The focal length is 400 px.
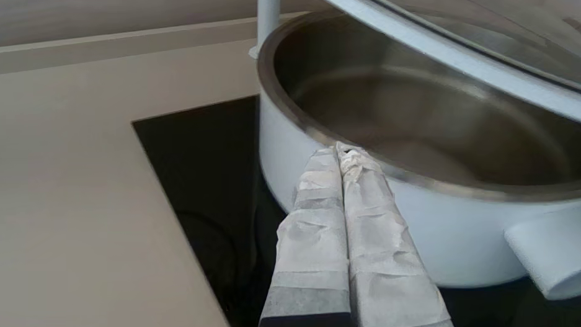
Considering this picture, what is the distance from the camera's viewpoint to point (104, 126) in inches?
17.57

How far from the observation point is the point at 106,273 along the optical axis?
29.9cm

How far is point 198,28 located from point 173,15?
0.056m

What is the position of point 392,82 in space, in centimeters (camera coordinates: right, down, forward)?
(13.1, -10.4, 50.9)

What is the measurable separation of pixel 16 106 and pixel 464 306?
1.670 feet

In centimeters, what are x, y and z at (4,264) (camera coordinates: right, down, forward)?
(-21.1, 7.5, 29.9)

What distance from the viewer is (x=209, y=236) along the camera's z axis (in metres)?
0.338

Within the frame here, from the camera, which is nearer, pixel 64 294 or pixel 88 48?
pixel 64 294

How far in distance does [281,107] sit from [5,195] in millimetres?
259

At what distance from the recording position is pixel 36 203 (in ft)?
1.148

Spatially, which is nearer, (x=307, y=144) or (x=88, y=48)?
(x=307, y=144)

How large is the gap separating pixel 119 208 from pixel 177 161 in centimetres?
7.9

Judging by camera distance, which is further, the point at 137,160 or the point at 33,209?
the point at 137,160

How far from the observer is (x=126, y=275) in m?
0.299

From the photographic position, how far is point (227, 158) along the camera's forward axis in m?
0.419

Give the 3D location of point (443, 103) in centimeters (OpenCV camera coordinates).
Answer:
(19.1, -7.4, 48.9)

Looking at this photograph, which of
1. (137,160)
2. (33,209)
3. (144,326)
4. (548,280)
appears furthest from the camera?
(137,160)

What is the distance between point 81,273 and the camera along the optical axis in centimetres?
29.7

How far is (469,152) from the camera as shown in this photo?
43.8 centimetres

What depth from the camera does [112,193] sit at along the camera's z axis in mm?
366

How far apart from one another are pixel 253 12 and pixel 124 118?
33.8cm

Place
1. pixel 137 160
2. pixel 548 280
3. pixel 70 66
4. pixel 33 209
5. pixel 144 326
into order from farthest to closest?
pixel 70 66 → pixel 137 160 → pixel 33 209 → pixel 144 326 → pixel 548 280

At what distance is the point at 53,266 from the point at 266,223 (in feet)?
0.545
